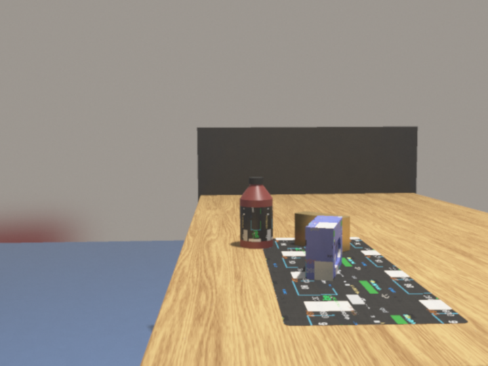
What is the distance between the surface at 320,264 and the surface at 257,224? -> about 25 cm
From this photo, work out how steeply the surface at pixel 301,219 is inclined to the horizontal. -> about 90°
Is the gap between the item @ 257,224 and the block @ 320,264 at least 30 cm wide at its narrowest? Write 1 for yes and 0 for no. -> 0
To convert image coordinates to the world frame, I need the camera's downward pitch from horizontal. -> about 5°
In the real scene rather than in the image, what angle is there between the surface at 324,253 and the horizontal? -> about 90°
